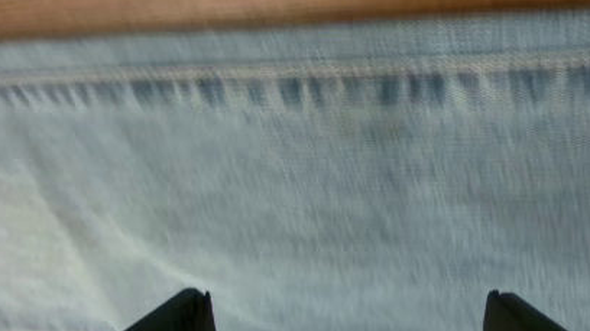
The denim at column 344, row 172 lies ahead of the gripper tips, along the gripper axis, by 5.5 centimeters.
